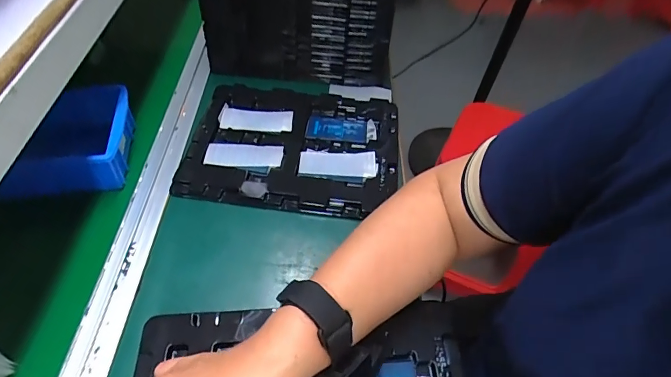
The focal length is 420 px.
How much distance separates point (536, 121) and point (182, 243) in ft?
1.21

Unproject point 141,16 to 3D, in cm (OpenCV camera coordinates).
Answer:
(-41.1, -36.4, 89.3)

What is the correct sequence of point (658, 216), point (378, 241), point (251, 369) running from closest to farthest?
1. point (658, 216)
2. point (251, 369)
3. point (378, 241)

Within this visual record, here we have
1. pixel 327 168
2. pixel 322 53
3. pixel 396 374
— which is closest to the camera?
pixel 396 374

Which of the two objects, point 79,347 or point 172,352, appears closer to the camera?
point 172,352

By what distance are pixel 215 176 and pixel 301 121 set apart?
15.3 cm

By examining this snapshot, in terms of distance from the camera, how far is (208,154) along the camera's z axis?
0.55m

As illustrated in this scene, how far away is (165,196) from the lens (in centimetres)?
51.1

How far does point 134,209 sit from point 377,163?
30.7 centimetres

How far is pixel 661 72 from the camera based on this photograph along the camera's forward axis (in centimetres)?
22.1

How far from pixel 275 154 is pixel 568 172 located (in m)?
0.37

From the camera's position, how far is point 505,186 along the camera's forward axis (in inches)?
12.25

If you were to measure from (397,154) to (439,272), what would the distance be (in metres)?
0.26

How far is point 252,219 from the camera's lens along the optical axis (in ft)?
1.66

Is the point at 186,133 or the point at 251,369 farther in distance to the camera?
the point at 186,133

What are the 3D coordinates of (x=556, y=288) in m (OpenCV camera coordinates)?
(0.136, 0.062, 0.259)

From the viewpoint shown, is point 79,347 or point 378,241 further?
point 79,347

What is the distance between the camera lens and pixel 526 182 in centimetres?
30.1

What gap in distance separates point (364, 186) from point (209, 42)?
326 millimetres

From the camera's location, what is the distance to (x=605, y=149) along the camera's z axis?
24.3 centimetres

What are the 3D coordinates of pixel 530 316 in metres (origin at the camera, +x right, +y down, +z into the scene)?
(0.127, 0.083, 0.274)

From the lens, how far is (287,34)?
0.61 m

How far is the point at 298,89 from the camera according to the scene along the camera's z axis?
2.171ft
